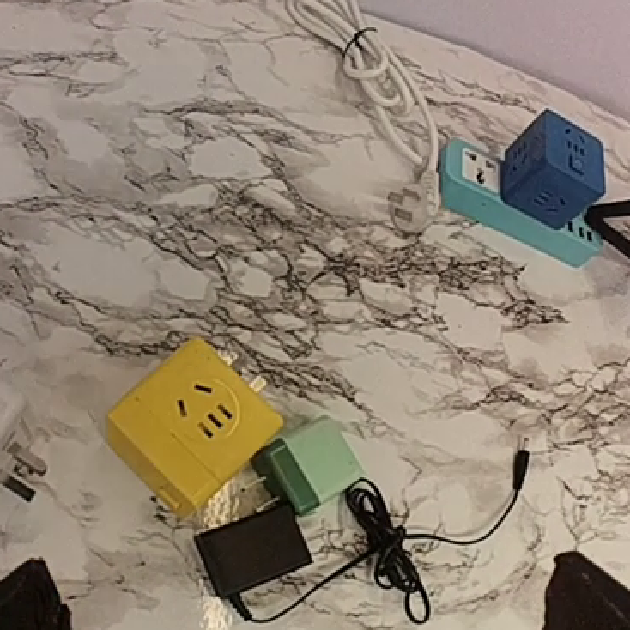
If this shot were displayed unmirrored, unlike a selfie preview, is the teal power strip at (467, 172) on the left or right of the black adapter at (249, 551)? right
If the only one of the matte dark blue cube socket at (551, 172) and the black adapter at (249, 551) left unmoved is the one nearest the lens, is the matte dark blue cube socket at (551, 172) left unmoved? no
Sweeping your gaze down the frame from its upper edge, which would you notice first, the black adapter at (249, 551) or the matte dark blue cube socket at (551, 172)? the matte dark blue cube socket
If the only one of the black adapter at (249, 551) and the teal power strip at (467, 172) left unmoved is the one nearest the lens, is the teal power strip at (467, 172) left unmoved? no
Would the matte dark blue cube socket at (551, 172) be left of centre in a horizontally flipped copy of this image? yes
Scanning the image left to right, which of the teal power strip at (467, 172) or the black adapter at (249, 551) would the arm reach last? the teal power strip
